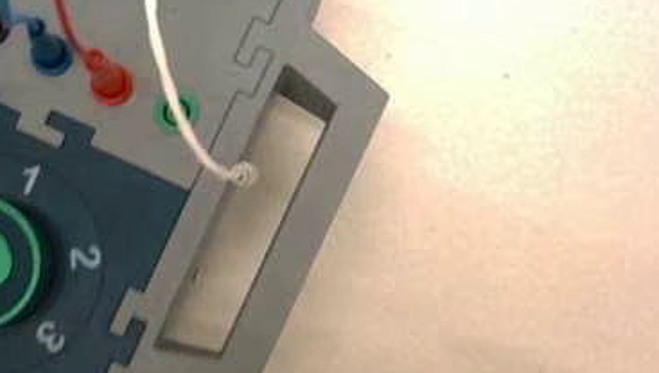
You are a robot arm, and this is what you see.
The spot at (613, 17) is at a depth of 370mm.
In camera coordinates, the spot at (297, 67) has a depth of 262mm.
In the real scene, the spot at (521, 264) and the spot at (297, 67) are separated by 152mm, point to point.
distance from the spot at (613, 17) to the spot at (467, 244) is roughly 123mm
The scene depth at the spot at (634, 2) is 372mm.
As the crow flies, the spot at (634, 2) to the spot at (315, 78) is 185mm.
